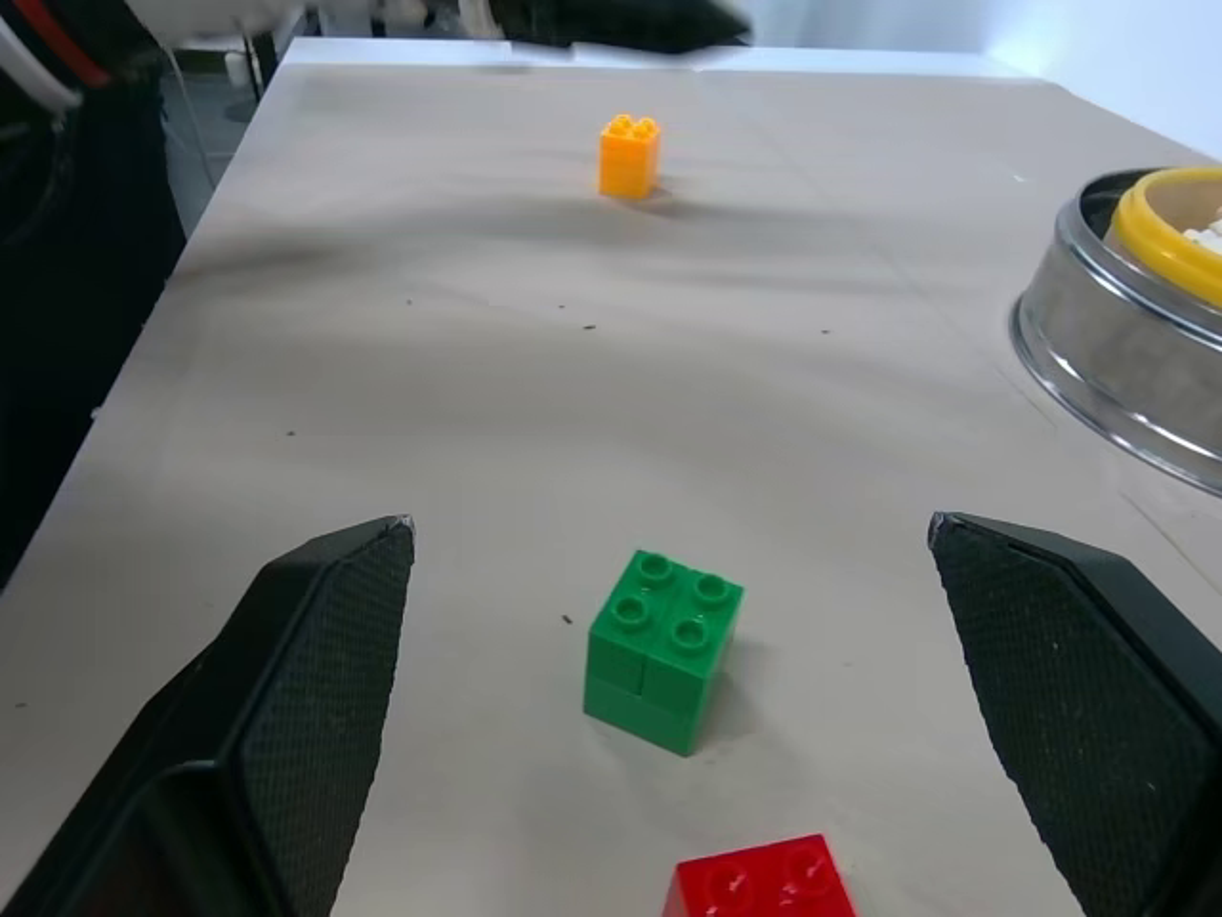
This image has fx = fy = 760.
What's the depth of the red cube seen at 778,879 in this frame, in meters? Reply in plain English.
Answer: The red cube seen at 778,879 lies at roughly 0.141 meters from the camera.
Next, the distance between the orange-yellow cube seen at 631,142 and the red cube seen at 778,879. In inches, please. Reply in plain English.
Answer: The 3D distance between the orange-yellow cube seen at 631,142 and the red cube seen at 778,879 comes to 15.8 inches.
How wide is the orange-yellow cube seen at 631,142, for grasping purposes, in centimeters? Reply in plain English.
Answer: The orange-yellow cube seen at 631,142 has a width of 3.5 centimeters.
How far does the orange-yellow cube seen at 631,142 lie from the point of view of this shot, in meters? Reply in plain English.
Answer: The estimated depth of the orange-yellow cube seen at 631,142 from the camera is 0.442 meters.
